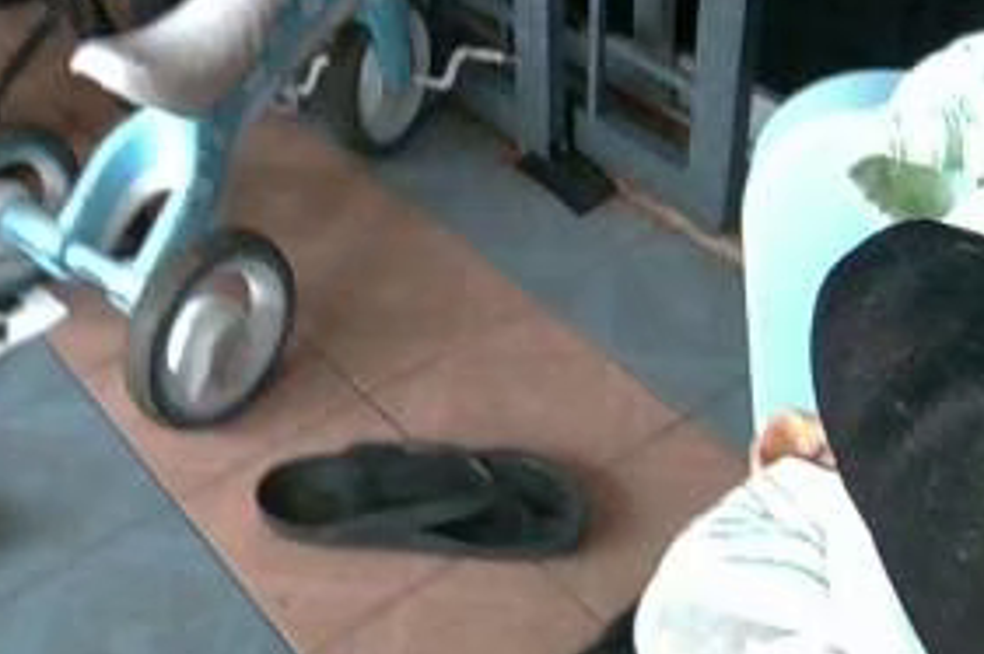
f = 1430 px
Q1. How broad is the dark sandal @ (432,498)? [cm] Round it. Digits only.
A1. 8

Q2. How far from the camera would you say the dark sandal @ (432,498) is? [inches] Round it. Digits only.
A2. 42

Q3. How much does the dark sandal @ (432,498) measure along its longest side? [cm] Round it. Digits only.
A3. 25

